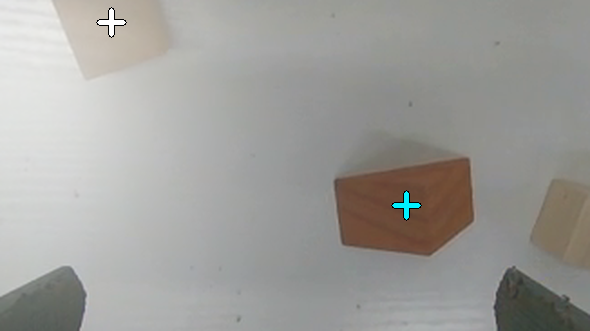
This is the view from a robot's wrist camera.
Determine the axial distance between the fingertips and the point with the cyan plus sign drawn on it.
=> 92 mm.
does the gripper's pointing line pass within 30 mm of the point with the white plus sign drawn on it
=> No.
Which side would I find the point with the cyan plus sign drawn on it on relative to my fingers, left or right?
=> Right.
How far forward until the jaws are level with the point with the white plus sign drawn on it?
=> 113 mm.
